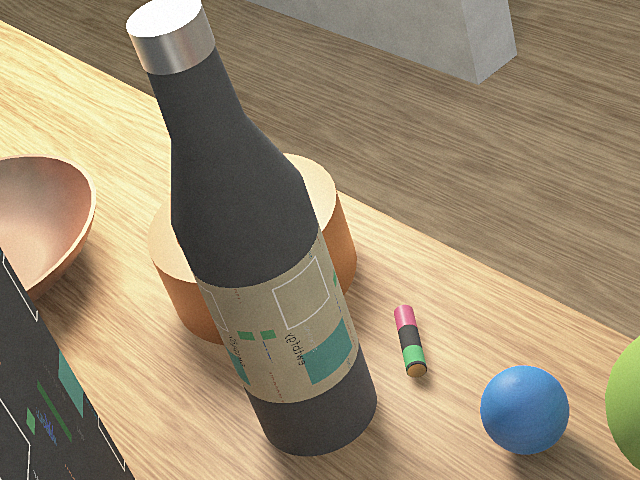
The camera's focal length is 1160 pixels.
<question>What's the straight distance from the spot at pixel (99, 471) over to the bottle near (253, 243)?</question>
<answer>13.5 cm.</answer>
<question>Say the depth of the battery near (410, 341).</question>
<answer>59.0 cm.</answer>
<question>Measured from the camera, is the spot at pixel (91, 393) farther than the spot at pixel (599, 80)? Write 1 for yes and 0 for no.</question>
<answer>0</answer>
